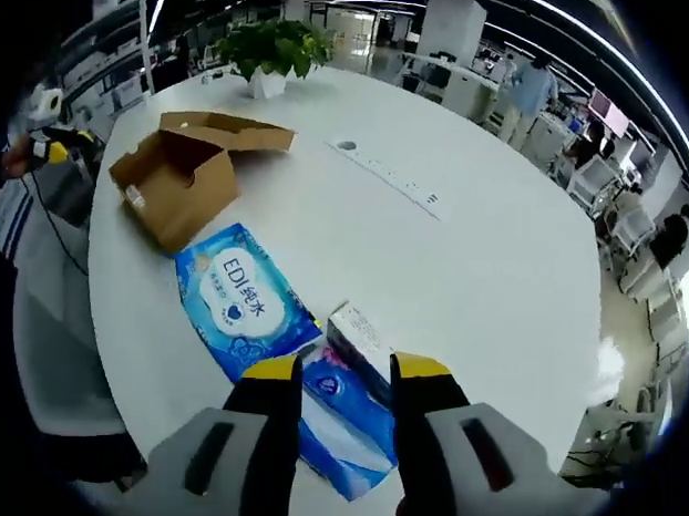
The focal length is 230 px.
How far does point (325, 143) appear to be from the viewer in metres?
0.455

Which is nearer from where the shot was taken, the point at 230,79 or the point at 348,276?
the point at 348,276

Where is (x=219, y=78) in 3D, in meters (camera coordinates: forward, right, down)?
(0.885, -0.711, -1.017)

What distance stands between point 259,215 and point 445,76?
4.616 meters

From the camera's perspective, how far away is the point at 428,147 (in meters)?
0.489

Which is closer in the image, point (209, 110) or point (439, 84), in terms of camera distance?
point (209, 110)

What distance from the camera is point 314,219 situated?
334 millimetres

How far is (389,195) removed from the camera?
1.235ft

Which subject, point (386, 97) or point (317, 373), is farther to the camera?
point (386, 97)

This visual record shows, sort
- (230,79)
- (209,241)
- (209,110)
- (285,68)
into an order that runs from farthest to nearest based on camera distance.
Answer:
(230,79)
(209,110)
(285,68)
(209,241)

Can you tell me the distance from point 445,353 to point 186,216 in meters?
0.379

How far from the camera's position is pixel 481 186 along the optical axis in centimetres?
42.8

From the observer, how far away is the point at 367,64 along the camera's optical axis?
3744 millimetres

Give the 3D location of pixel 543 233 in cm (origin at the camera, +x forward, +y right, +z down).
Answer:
(37.5, 43.9, -5.3)

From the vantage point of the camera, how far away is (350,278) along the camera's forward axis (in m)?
0.287

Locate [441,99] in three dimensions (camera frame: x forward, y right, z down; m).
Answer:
(3.084, 1.668, -2.732)

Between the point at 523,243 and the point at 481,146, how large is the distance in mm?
369

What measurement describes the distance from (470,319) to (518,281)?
0.434ft

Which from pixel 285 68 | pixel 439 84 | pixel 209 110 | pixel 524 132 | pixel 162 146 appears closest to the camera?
pixel 162 146

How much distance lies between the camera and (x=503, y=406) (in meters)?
0.196

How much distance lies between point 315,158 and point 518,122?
8.049 ft

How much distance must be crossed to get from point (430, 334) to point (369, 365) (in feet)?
0.369

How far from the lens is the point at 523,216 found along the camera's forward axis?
0.393 m
